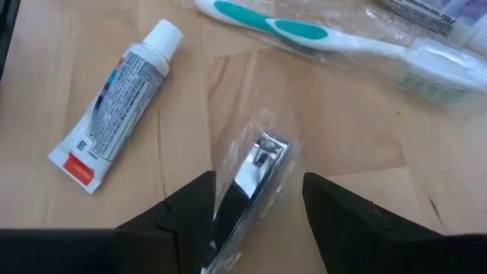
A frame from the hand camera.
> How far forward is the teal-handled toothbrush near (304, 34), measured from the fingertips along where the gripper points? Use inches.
1.8 in.
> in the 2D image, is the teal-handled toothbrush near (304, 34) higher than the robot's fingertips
Yes.
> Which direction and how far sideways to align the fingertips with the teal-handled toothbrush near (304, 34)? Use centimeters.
2.3 cm to the right.
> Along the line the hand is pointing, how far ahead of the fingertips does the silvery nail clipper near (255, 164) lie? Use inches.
0.4 in.
